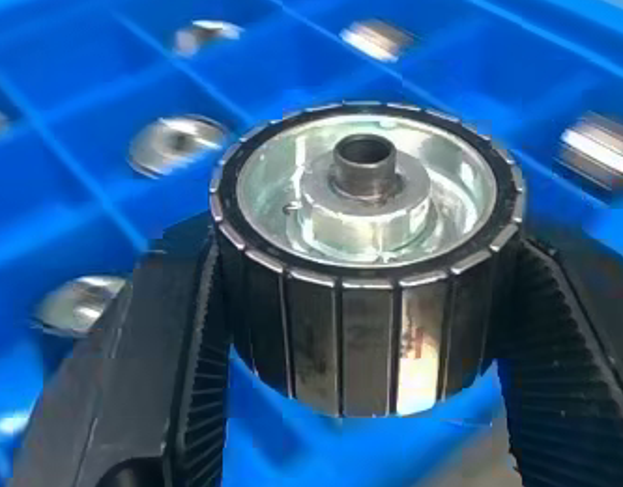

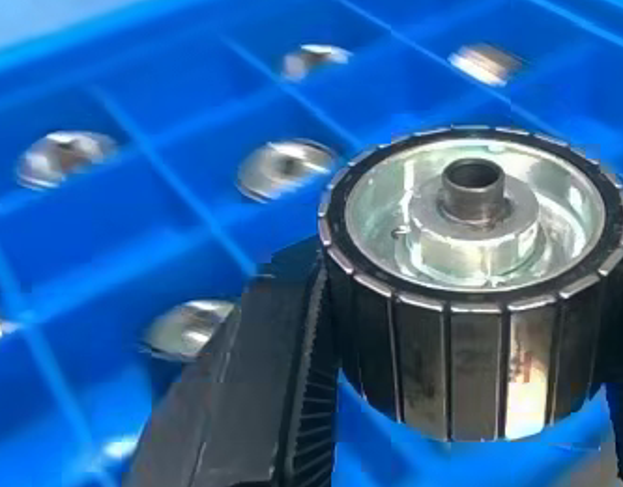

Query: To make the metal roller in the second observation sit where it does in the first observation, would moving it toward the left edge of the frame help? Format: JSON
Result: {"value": "yes"}
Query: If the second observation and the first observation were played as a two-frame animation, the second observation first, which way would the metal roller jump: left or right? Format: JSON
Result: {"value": "left"}
